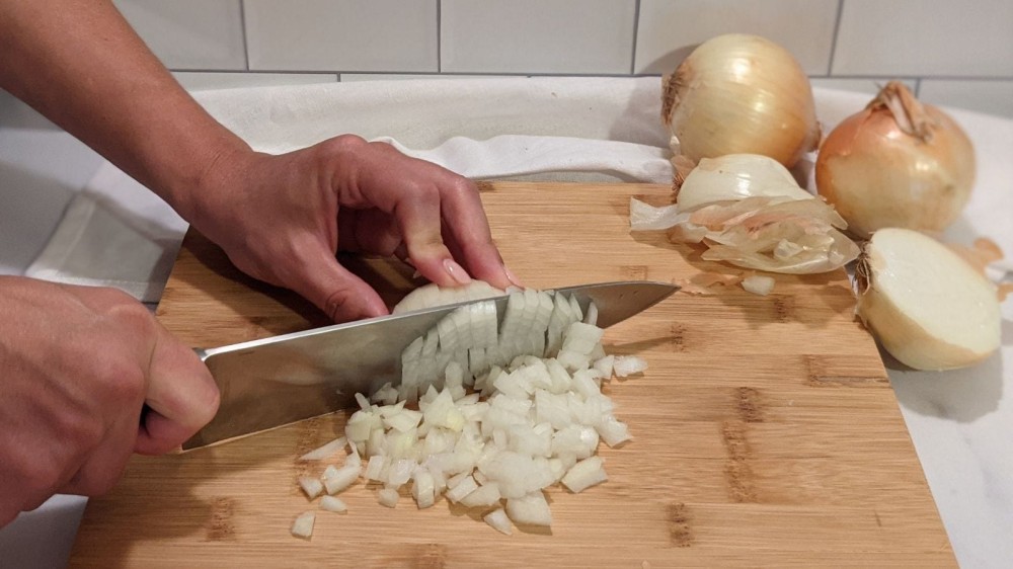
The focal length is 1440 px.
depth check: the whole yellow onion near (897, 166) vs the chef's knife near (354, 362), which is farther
the whole yellow onion

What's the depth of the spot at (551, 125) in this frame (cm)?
81.1 centimetres

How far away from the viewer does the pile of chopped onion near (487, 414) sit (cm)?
60.1 centimetres

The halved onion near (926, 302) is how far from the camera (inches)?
25.9 inches

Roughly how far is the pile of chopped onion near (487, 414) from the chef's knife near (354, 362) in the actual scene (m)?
0.060 metres

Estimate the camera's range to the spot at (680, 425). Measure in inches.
24.1 inches

